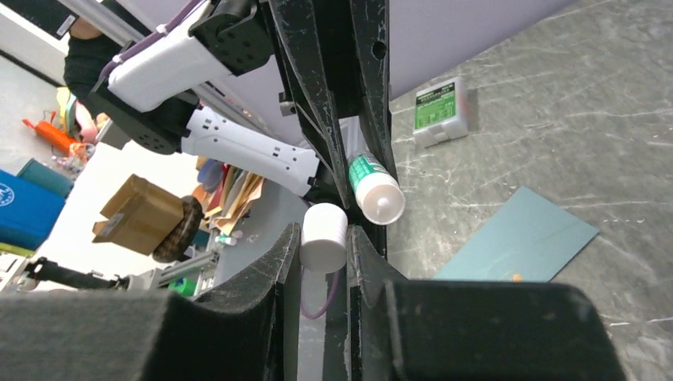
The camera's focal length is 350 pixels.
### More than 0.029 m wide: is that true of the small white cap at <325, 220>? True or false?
False.

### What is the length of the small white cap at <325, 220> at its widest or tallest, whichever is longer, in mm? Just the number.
29

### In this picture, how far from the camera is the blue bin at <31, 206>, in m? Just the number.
2.064

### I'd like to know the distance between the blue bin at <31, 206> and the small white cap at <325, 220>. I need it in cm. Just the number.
269.4

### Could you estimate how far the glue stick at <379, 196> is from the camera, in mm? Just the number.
138

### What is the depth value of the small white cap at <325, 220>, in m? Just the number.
0.138

